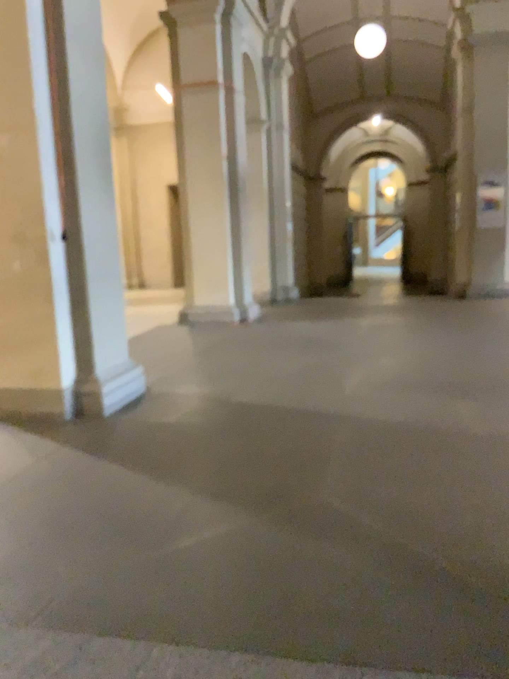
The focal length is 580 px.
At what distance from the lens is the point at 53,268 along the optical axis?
12.4 feet

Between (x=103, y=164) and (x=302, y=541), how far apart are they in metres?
2.99

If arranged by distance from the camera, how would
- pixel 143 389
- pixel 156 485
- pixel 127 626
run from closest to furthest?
pixel 127 626 < pixel 156 485 < pixel 143 389

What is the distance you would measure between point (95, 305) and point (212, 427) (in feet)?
4.07

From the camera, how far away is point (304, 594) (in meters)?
1.88

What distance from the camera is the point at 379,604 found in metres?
1.80

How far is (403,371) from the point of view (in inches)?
187

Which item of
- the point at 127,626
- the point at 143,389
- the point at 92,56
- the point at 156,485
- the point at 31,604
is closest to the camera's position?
the point at 127,626

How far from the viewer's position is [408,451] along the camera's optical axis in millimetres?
3080

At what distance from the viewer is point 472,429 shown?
3.36 metres

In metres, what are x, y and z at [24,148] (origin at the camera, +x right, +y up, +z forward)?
(-1.48, 1.19, 3.72)

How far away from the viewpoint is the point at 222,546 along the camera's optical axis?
2.19m

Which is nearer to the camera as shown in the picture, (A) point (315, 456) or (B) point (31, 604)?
(B) point (31, 604)

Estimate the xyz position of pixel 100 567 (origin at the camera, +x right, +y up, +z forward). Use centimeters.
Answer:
(-55, -85, 208)

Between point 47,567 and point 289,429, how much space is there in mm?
1706

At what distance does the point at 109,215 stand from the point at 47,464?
1866mm

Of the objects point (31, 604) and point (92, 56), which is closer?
point (31, 604)

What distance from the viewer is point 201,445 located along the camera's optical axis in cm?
328

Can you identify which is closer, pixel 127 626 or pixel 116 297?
pixel 127 626

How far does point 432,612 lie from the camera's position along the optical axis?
1.76 m

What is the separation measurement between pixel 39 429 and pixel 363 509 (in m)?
2.24

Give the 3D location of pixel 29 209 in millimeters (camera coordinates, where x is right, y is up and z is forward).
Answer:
(-1468, 801, 3770)

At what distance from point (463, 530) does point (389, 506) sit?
323mm
